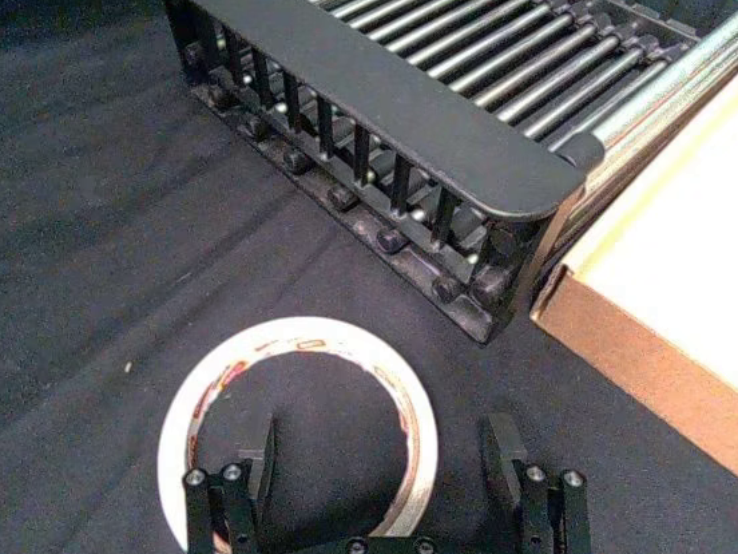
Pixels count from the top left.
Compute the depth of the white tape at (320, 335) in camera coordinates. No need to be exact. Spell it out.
Two hundred one millimetres
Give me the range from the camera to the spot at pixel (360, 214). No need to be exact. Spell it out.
Two hundred forty millimetres
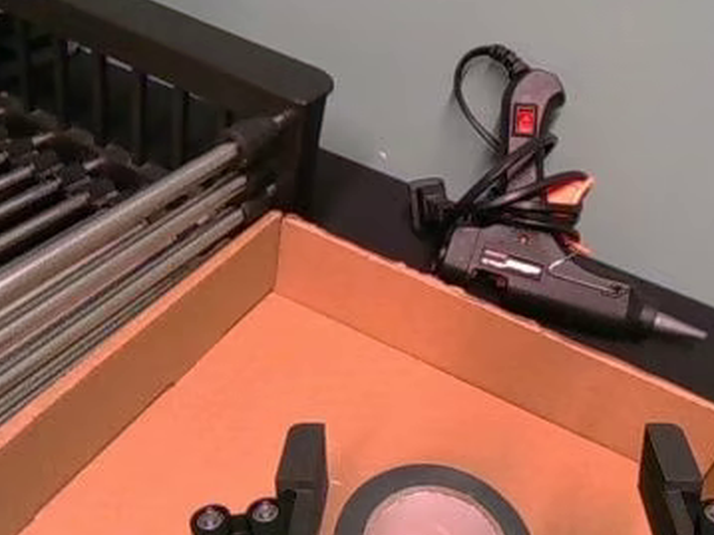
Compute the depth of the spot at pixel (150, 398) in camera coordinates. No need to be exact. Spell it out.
Two hundred eighty-five millimetres
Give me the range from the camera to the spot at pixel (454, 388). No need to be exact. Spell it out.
Three hundred eleven millimetres
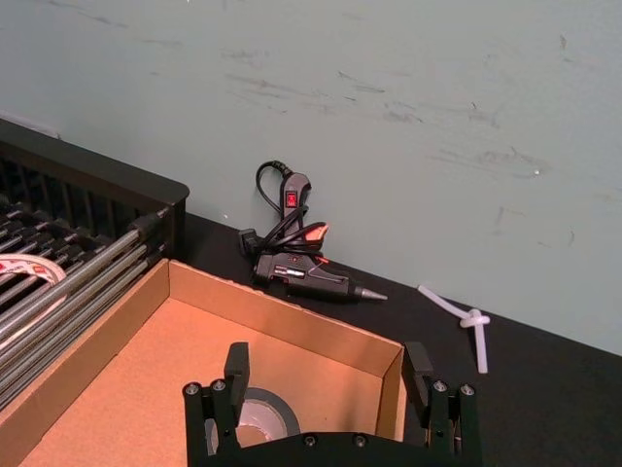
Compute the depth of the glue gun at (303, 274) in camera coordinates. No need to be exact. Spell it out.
Three hundred forty-two millimetres
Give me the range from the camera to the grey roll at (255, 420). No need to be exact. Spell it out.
Two hundred thirty-eight millimetres
